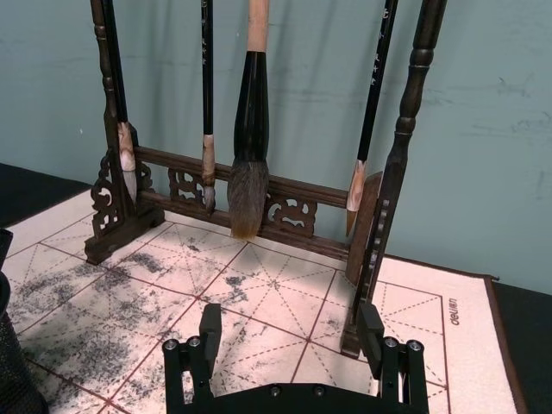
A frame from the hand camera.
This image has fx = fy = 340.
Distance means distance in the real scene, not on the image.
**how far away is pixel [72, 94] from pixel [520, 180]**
Going straight from pixel [520, 180] to pixel [72, 94] covers 52.1 centimetres.

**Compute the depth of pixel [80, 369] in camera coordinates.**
As far as I can tell, pixel [80, 369] is 22.6 centimetres from the camera.

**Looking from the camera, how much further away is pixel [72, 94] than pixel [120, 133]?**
The depth of pixel [72, 94] exceeds that of pixel [120, 133] by 15.1 centimetres.

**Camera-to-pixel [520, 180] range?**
As far as I can tell, pixel [520, 180] is 30.7 centimetres from the camera.

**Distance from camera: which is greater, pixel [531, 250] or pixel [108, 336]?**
Ranking pixel [531, 250] and pixel [108, 336] by depth, the farther comes out as pixel [531, 250].

